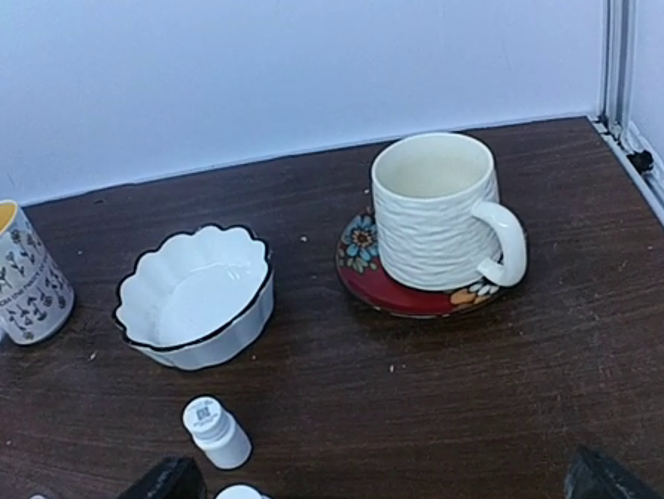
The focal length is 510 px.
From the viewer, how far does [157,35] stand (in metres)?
0.543

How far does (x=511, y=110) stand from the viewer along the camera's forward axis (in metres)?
0.574

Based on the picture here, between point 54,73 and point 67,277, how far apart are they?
0.917 ft

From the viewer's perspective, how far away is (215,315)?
41.1 cm

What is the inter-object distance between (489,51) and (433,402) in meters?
0.408

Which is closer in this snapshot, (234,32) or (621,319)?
(621,319)

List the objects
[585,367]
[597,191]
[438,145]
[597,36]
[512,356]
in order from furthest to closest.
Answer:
1. [597,36]
2. [597,191]
3. [438,145]
4. [512,356]
5. [585,367]

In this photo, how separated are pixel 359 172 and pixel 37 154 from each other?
0.487m

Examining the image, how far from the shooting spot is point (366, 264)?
1.371 feet

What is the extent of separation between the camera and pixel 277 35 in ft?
1.764

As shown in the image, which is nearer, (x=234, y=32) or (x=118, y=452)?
(x=118, y=452)

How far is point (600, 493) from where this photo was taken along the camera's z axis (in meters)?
0.078

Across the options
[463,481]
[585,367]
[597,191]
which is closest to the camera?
[463,481]

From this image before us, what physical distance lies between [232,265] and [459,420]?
0.237 meters

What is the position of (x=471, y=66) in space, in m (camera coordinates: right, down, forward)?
(0.160, -0.212, 0.544)

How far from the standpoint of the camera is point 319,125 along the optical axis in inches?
23.96

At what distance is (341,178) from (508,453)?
348 mm

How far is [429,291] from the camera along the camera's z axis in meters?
0.382

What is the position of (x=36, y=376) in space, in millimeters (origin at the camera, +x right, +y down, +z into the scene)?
(-277, 120, 409)

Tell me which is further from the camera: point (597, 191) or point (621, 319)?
point (597, 191)

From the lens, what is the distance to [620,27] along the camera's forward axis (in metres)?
0.472

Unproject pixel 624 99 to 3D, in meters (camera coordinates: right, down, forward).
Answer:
(0.356, -0.181, 0.525)

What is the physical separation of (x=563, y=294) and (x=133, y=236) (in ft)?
1.468
